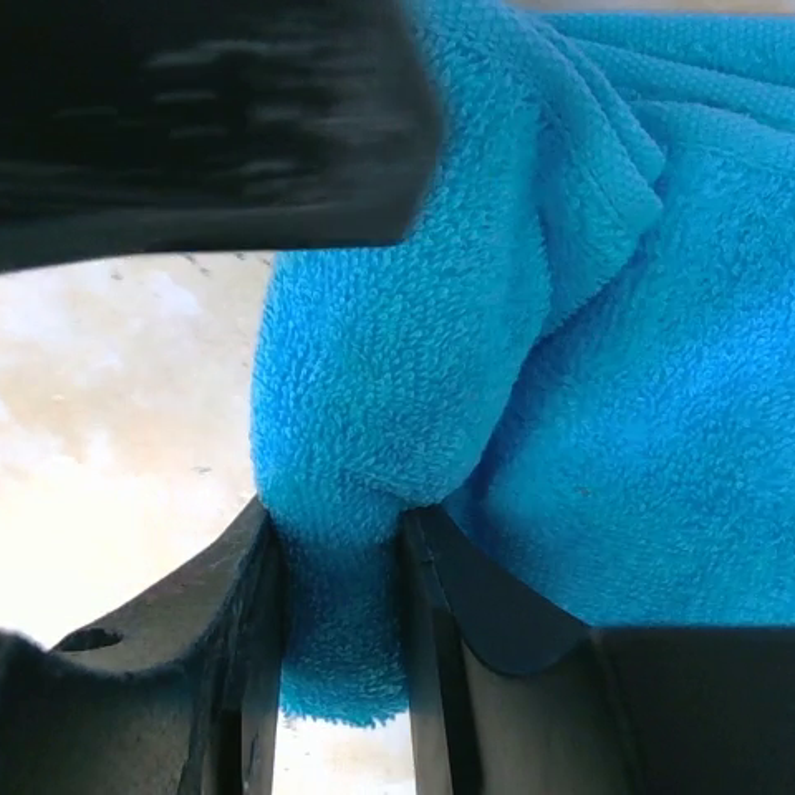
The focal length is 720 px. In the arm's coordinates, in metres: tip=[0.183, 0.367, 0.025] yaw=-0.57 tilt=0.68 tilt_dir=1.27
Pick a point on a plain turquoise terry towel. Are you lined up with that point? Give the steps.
Plain turquoise terry towel: at (698, 351)
Spot straight below the gripper: (351, 500)
Error right in the picture: about 0.063 m
Error up in the picture: about 0.035 m
Picture right, in the arm's axes = (cos(yaw), sin(yaw)) = (cos(-0.57), sin(-0.57)) = (0.842, -0.540)
Picture up, in the arm's axes = (-sin(yaw), cos(yaw)) = (0.540, 0.842)
Move = error right * picture right + error up * picture up = 0.063 * (0.842, -0.540) + 0.035 * (0.540, 0.842) = (0.072, -0.005) m
New position = tip + move = (0.183, 0.367) + (0.072, -0.005) = (0.255, 0.362) m
Distance to move = sqrt(0.072^2 + (-0.005)^2) = 0.072 m
Lined up (within 0.02 m)? 0.072 >= 0.02, so no
